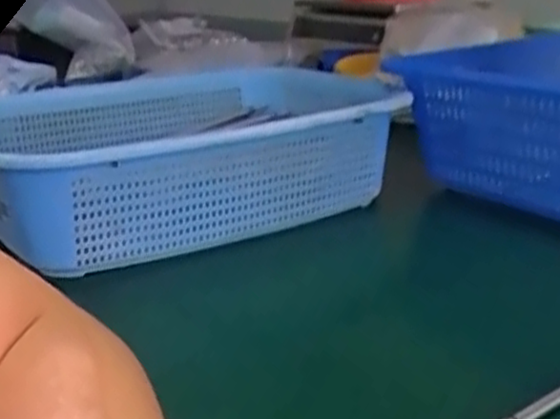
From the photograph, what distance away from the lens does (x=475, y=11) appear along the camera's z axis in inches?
30.28

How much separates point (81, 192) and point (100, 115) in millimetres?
203

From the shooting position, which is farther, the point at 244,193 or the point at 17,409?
the point at 244,193

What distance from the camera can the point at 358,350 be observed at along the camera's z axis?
0.63 meters

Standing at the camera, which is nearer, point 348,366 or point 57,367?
point 57,367

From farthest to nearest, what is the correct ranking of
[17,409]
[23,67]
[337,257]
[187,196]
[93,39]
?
[93,39] → [23,67] → [337,257] → [187,196] → [17,409]

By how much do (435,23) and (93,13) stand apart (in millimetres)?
523

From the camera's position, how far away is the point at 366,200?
22.94 inches

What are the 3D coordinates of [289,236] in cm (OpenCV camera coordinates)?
(0.7, 2.1, 59.7)

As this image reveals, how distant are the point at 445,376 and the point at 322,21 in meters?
0.54

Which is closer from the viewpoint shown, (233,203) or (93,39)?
(233,203)

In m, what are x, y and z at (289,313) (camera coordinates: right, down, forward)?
(0.008, 0.086, 0.622)

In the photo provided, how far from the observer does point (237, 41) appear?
1102mm

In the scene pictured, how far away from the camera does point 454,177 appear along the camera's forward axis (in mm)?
597

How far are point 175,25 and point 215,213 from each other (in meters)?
0.72

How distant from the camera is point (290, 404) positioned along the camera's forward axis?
642 millimetres

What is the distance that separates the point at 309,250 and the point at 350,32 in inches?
16.96

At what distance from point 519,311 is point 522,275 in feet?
0.10

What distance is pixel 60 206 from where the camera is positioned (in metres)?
0.45

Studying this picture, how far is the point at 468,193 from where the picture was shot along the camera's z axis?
23.28 inches

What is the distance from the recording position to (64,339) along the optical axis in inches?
10.72

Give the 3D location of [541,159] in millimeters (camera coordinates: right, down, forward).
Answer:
(174, -33, 513)

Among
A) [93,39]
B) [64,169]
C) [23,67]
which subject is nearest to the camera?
[64,169]
